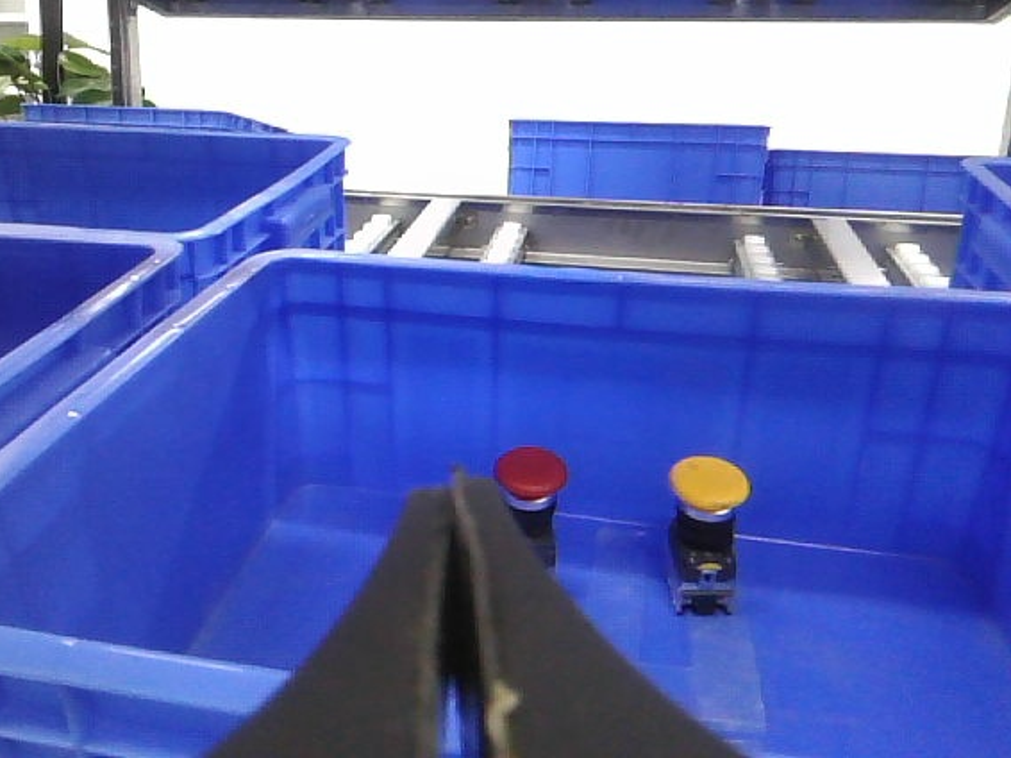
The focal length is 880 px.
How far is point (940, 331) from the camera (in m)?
0.45
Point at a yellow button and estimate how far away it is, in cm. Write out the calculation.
Location: (708, 485)
Edges: (670, 485), (751, 485)
Apparent size = 751 − 670 = 81 px
Actual size ≈ 3.9 cm
Depth = focal length × actual size ÷ apparent size = 880 × 3.9 ÷ 81 = 42.4 cm
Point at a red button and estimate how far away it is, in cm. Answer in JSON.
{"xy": [531, 474], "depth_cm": 45.5}
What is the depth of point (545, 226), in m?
1.21
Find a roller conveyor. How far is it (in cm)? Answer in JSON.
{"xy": [638, 240], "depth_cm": 120.2}
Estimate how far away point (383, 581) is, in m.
0.09
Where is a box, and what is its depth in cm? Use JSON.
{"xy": [49, 662], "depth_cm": 22.7}
